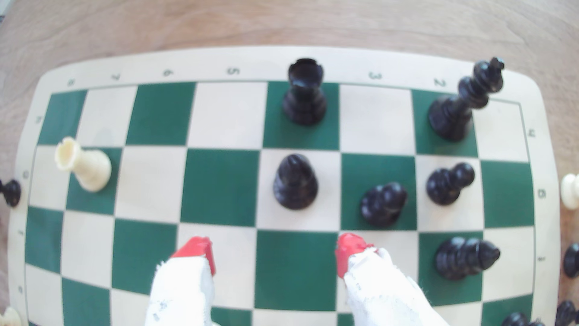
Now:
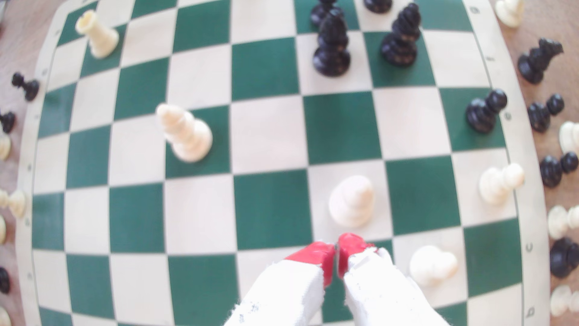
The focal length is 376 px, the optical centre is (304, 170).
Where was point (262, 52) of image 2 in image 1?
[295, 246]
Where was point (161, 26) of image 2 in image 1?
[165, 167]
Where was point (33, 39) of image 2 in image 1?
[12, 109]
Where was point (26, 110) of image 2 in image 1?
[9, 213]
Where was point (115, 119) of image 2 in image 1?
[113, 285]
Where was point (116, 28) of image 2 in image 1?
[106, 147]
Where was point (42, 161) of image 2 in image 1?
[34, 291]
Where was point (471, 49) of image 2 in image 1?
[527, 248]
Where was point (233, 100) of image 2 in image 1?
[257, 305]
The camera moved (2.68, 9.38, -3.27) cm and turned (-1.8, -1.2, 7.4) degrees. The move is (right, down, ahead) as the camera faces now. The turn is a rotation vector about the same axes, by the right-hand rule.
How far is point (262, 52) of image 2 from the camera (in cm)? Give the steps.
Same point in image 1: (295, 246)
Lens distortion: too large to triangulate
Estimated depth ≈ 19.6 cm
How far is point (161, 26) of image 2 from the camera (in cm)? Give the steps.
Same point in image 1: (165, 167)
Lens distortion: too large to triangulate
Estimated depth ≈ 20.5 cm
